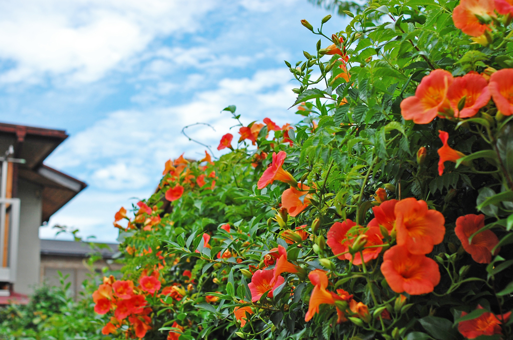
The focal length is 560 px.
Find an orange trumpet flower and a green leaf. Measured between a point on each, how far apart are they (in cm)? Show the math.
Orange trumpet flower: at (409, 271), depth ≈ 67.0 cm
Green leaf: at (478, 155), depth ≈ 65.9 cm
Offset across the image ≈ 15.9 cm
Depth offset = 67.0 - 65.9 = 1.1 cm
Total distance = √(offset across the image² + depth offset²) = √(15.9² + 1.1²) = 15.9 cm
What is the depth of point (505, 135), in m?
0.660
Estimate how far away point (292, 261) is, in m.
0.718
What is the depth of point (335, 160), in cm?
71.1
